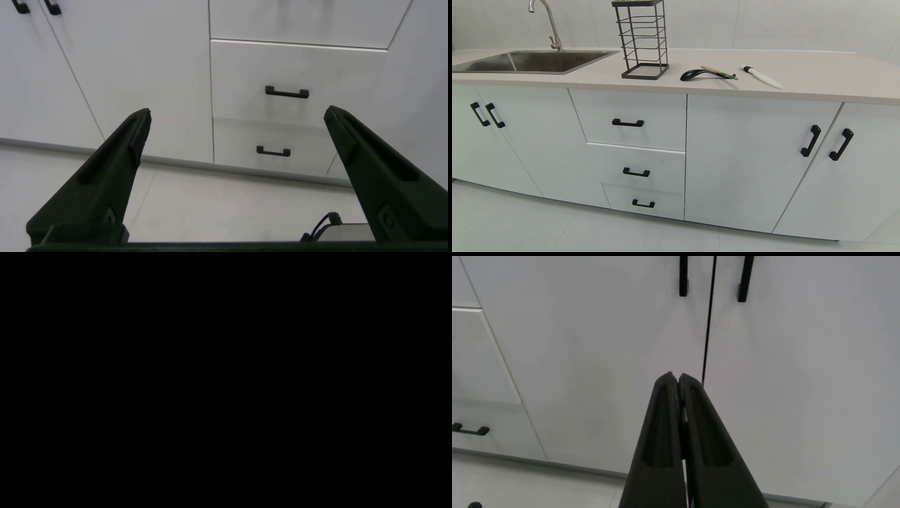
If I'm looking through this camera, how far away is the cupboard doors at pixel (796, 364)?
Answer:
about 16.6 in
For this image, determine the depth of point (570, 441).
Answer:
about 24.8 in
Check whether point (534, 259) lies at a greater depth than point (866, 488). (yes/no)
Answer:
no
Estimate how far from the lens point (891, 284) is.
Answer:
about 13.5 in
